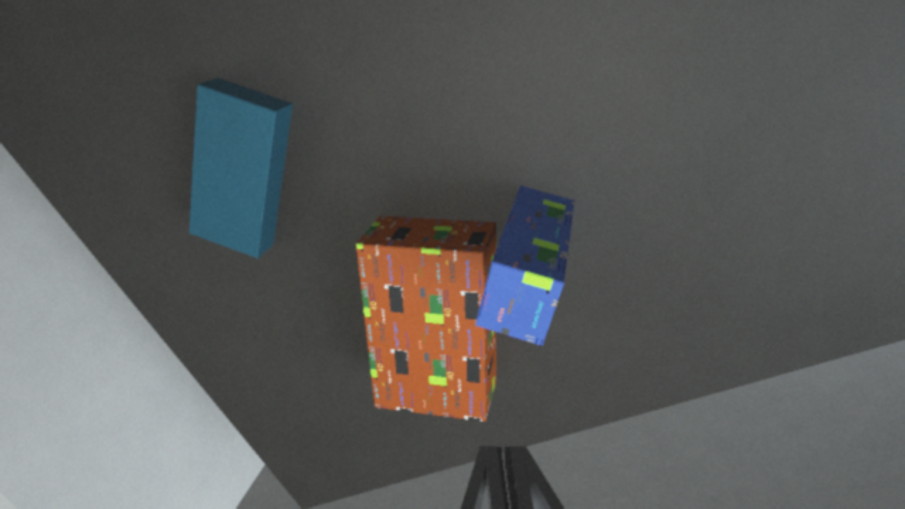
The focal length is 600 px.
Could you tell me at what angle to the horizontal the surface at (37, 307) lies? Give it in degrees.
90°

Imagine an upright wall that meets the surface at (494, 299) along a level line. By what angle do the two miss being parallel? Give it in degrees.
90°

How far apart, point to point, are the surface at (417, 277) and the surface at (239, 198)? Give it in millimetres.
145 mm

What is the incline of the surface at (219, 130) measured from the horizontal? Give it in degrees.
0°

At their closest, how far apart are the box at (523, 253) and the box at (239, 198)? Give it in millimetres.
167 mm

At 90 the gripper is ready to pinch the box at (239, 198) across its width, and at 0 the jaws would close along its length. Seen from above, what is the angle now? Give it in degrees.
74°

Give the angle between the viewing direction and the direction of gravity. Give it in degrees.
29°

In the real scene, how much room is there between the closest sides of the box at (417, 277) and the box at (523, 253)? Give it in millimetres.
7 mm

